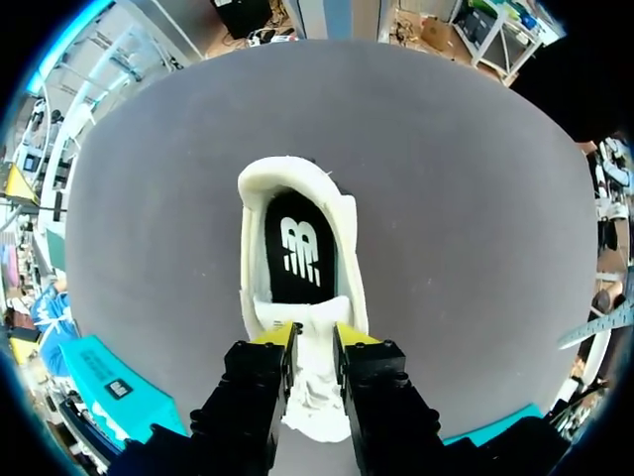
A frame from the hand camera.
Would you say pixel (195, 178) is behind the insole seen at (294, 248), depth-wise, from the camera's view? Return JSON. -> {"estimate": true}
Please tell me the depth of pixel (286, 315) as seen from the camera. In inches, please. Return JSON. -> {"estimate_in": 5}
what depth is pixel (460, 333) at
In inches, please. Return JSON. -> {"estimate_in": 8}
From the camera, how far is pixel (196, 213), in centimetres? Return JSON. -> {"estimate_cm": 23}
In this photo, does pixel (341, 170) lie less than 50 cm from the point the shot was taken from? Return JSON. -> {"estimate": true}
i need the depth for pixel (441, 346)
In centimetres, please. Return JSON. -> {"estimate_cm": 20}
